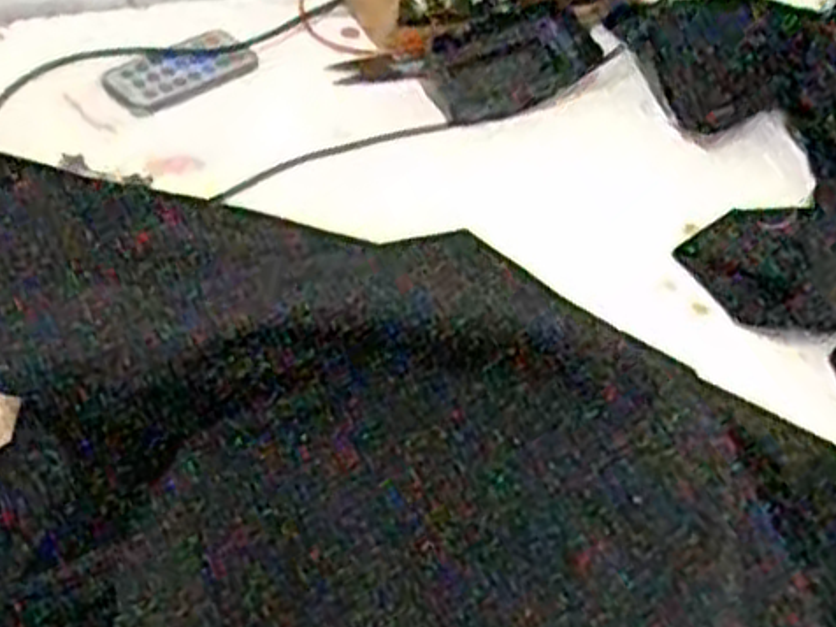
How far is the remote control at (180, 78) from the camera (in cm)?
65.1
